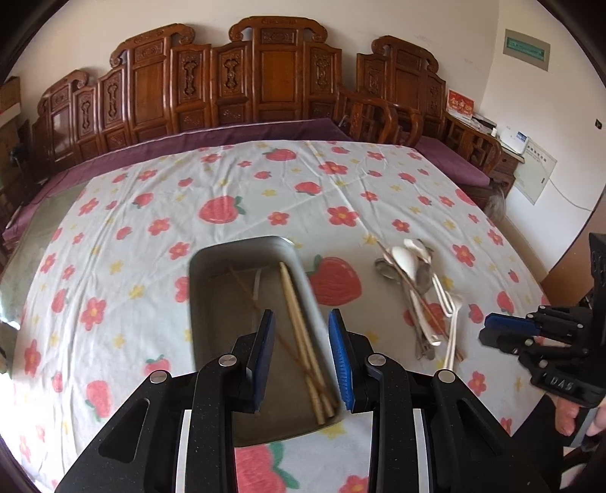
Which object has the greater depth, the spot at (283, 149) or the spot at (198, 189)?
=> The spot at (283, 149).
How long would a straight line from the spot at (497, 221) to the spot at (198, 189) be?
=> 2.006 meters.
Is the spot at (404, 238) in excess of 0.23 meters from the lens? Return a boolean.
=> True
